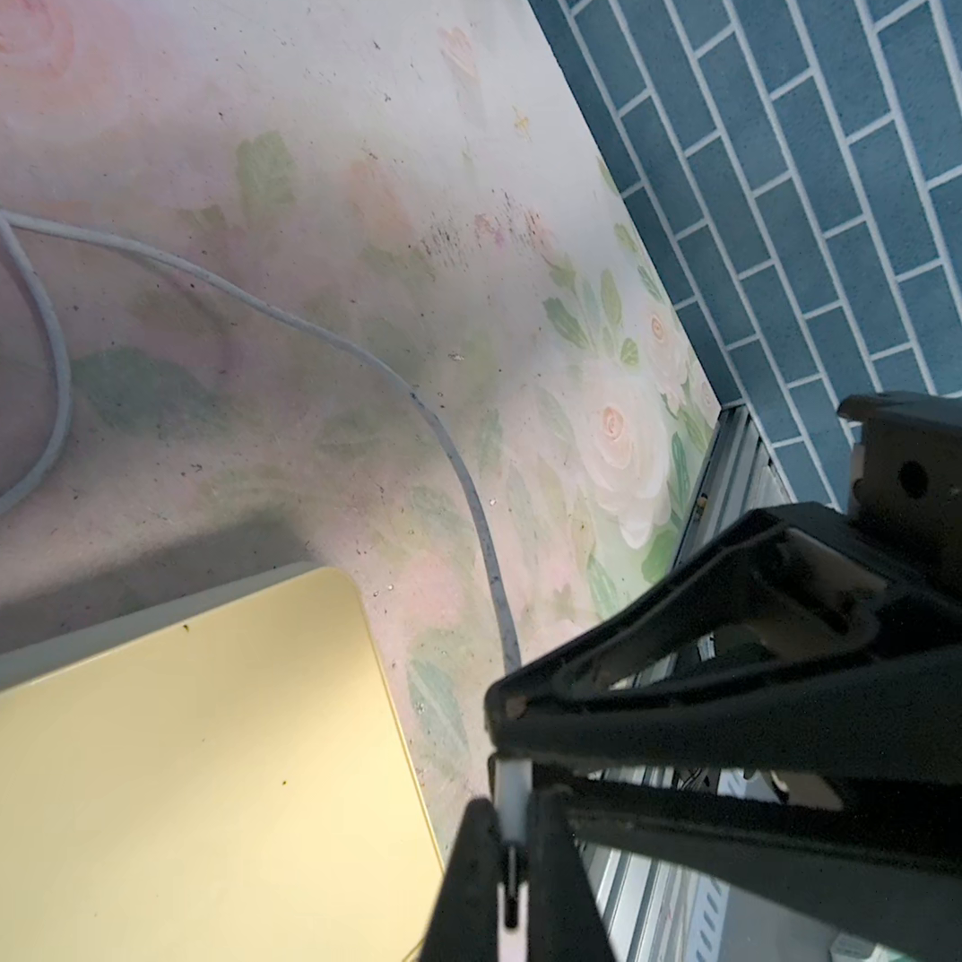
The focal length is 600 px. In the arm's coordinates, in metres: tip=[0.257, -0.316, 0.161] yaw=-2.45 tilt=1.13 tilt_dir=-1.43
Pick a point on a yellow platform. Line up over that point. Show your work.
Yellow platform: pixel (140, 792)
Going straight down, the gripper lands at: (209, 779)
Offset right in the picture ≈ -0.018 m
Offset up in the picture ≈ -0.002 m
Picture right, in the arm's axes = (cos(yaw), sin(yaw)) = (cos(-2.45), sin(-2.45)) = (-0.770, -0.638)
Picture up, in the arm's axes = (-sin(yaw), cos(yaw)) = (0.638, -0.770)
Move = offset right × picture right + offset up × picture up = -0.018 × (-0.770, -0.638) + (-0.002) × (0.638, -0.770) = (0.013, 0.013) m
New position = tip + move = (0.257, -0.316) + (0.013, 0.013) = (0.270, -0.303) m
Length of the move = √(0.013² + 0.013²) = 0.018 m
Lined up to begin with (within 0.02 m)? 0.018 < 0.02, so yes
